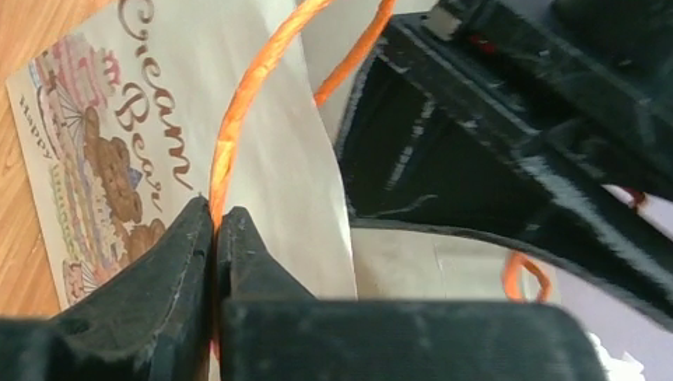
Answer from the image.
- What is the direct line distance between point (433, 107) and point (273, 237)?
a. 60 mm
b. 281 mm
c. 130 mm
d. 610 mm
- a.
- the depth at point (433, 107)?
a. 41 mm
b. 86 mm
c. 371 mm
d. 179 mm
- d.
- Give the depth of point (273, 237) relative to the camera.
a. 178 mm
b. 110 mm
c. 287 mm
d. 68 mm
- a.
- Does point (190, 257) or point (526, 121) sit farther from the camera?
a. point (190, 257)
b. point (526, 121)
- b.
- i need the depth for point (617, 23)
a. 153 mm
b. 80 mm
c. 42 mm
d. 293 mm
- a.
